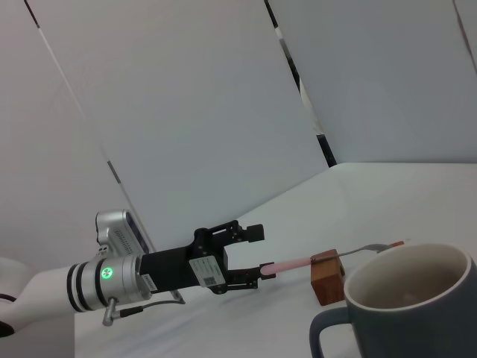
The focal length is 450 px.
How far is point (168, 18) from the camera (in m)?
0.855
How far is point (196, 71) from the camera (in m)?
0.880
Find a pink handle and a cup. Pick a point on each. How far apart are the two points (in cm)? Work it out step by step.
Pink handle: at (272, 268), depth ~ 53.7 cm
Cup: at (411, 307), depth ~ 26.3 cm
Difference in the image plane ~ 7.0 cm
Depth difference = 53.7 - 26.3 = 27.4 cm
Distance = sqrt(difference in the image plane**2 + depth difference**2) = sqrt(7.0**2 + 27.4**2) = 28.3 cm
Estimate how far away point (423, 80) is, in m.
0.671
